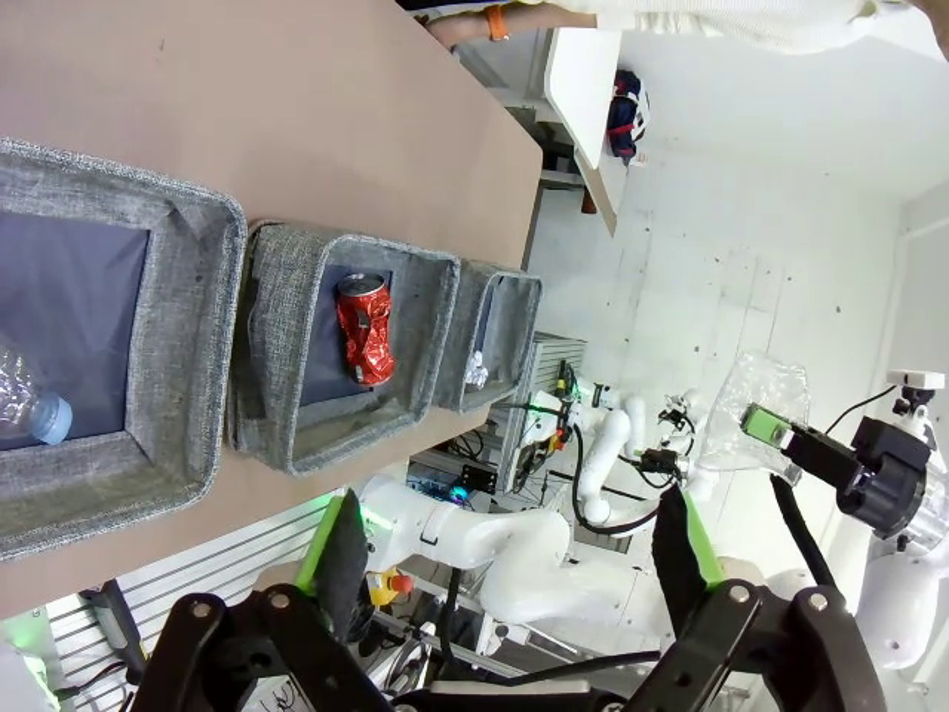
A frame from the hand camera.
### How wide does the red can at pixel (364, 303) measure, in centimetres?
4.8

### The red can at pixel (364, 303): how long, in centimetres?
12.8

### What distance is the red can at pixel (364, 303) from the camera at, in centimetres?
55.4

